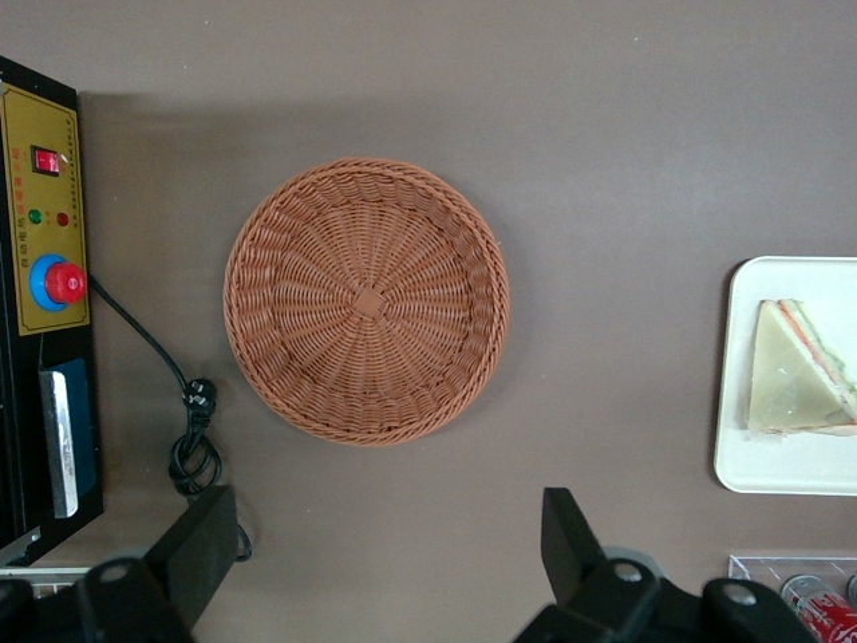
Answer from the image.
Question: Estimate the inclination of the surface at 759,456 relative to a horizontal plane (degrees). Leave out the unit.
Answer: 0

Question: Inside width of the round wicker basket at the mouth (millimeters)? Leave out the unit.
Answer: 275

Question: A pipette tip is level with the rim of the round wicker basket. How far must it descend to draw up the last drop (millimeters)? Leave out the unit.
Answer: 42

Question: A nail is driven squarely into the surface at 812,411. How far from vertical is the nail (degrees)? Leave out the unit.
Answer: 53

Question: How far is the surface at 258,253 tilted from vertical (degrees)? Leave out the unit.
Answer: 39

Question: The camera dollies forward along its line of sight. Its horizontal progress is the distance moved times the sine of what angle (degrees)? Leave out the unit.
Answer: 8

